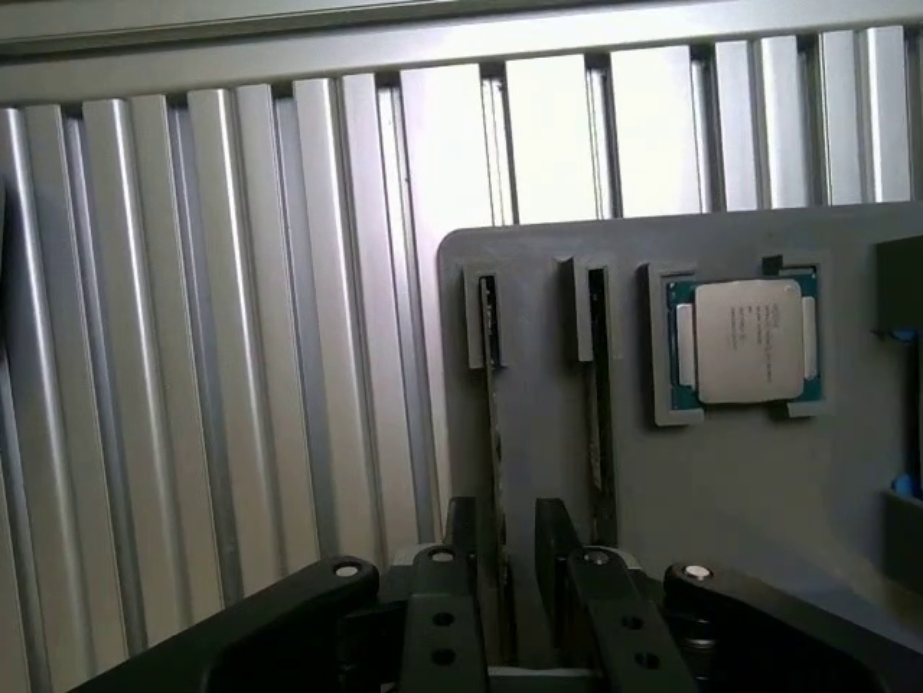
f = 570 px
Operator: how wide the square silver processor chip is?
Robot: The square silver processor chip: about 37 millimetres.
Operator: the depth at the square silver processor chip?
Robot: About 195 millimetres from the camera.
